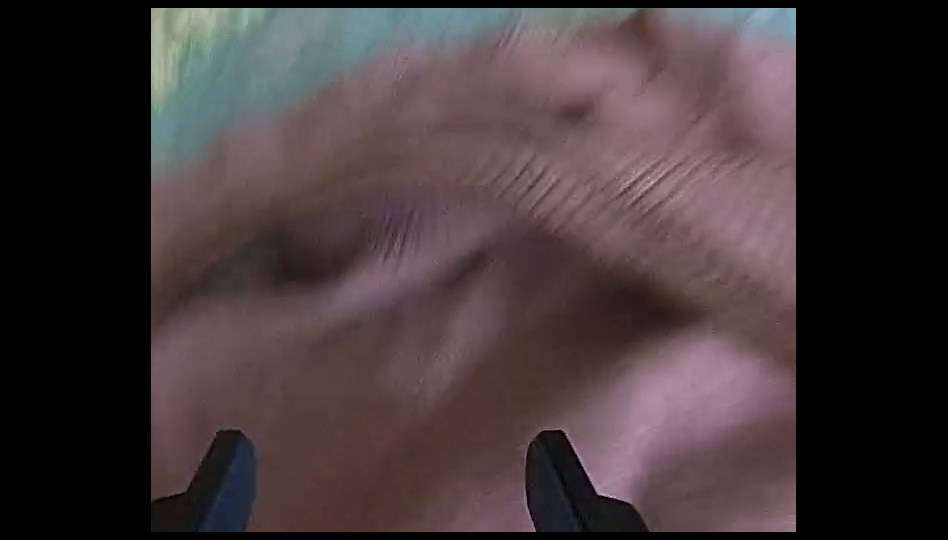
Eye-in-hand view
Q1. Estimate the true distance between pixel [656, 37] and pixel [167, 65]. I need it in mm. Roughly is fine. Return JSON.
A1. {"value_mm": 443}

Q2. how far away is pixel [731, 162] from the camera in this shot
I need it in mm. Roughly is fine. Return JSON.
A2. {"value_mm": 196}

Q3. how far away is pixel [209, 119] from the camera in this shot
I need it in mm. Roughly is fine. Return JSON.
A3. {"value_mm": 426}

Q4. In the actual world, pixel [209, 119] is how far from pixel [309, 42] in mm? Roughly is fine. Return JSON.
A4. {"value_mm": 97}

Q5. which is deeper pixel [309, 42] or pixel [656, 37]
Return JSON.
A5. {"value": "pixel [309, 42]"}

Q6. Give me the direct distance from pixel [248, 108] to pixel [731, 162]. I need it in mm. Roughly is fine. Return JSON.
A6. {"value_mm": 328}

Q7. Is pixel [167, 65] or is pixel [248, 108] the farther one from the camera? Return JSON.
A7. {"value": "pixel [167, 65]"}

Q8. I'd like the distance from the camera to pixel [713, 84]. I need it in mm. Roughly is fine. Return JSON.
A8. {"value_mm": 222}

